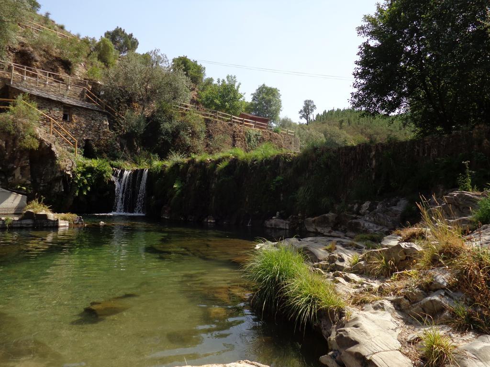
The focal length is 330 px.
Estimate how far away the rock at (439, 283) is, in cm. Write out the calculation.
Edge pixels: (430, 284), (447, 284)
True size: about 21.7 cm
Apparent size = 447 - 430 = 17 px
Depth = focal length * true size / apparent size = 330 * 21.7 / 17 = 421.2 cm
